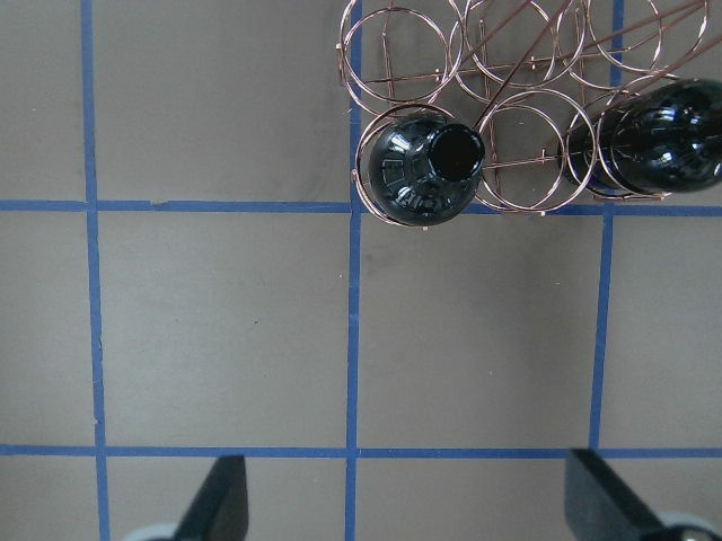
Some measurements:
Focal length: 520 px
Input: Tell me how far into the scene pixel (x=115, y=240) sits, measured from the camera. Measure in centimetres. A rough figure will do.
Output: 49 centimetres
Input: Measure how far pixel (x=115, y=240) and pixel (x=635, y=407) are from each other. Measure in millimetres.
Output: 525 millimetres
